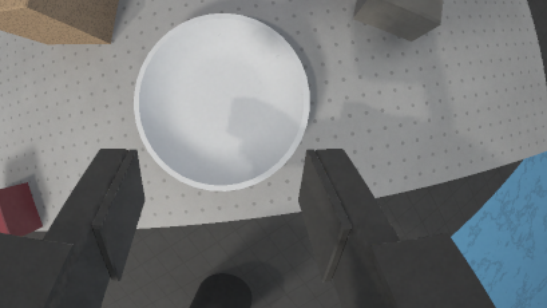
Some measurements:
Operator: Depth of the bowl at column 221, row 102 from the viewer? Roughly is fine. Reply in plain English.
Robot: About 0.16m from the camera.
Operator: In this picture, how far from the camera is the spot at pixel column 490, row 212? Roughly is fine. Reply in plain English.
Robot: Its depth is about 1.15m.
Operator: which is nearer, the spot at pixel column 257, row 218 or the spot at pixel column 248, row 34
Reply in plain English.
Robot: The spot at pixel column 248, row 34, it seems.
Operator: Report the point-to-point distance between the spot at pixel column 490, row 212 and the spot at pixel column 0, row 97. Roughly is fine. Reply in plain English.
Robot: Around 1.60m.
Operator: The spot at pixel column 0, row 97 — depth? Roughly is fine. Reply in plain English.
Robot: Around 0.16m.
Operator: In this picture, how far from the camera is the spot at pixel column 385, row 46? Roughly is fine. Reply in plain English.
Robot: It's about 0.17m away.
